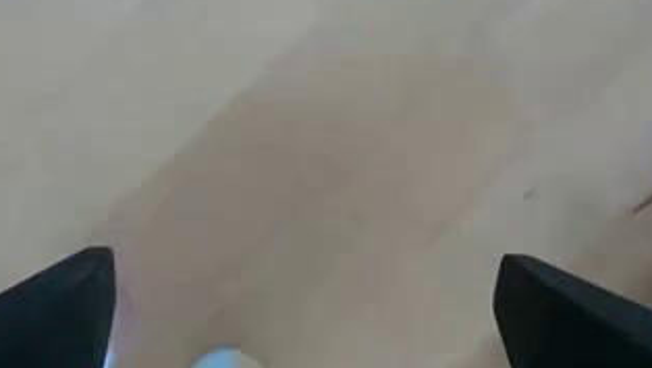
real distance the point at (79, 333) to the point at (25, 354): 0.6 inches.
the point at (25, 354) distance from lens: 2.8 inches.
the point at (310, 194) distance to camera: 10.6 inches.
